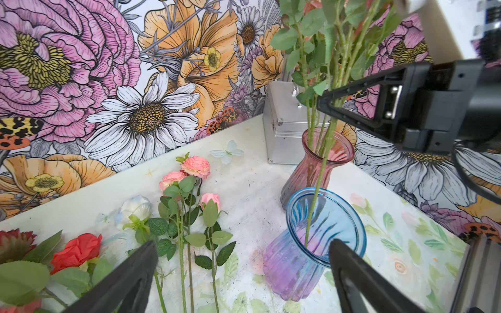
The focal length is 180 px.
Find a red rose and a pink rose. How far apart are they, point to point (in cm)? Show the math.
Red rose: pixel (82, 248), depth ≈ 34.7 cm
Pink rose: pixel (195, 165), depth ≈ 46.2 cm
Offset in the image plane ≈ 24.1 cm
Depth offset = 46.2 - 34.7 = 11.5 cm
Distance = sqrt(offset in the image plane^2 + depth offset^2) = sqrt(24.1^2 + 11.5^2) = 26.7 cm
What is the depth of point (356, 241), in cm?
21.9
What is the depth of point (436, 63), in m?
0.15
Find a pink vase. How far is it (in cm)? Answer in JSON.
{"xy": [303, 178], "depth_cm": 40.3}
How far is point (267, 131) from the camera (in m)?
0.64
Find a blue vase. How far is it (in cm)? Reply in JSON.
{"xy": [294, 265], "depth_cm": 26.8}
